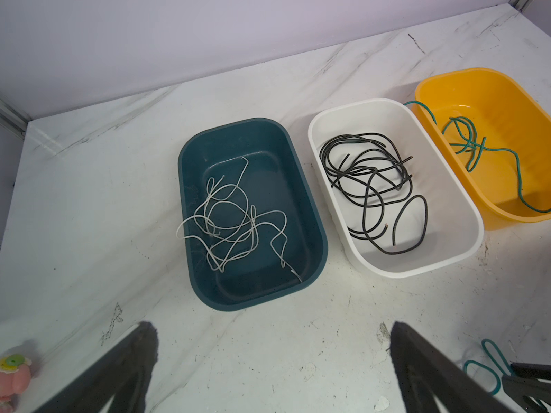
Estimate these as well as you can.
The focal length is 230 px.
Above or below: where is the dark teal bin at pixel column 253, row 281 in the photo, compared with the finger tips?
Above.
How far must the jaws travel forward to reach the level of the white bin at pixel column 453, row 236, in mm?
Approximately 188 millimetres.
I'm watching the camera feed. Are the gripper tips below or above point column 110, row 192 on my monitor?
Below.
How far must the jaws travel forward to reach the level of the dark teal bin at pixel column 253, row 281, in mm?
Approximately 179 millimetres.
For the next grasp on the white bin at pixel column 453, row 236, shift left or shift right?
Right.
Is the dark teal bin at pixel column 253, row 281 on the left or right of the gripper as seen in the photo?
Left.
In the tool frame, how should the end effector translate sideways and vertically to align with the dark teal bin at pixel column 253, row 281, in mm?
Left: 28 millimetres / down: 143 millimetres.
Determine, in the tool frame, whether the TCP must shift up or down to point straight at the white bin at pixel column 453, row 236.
Down.
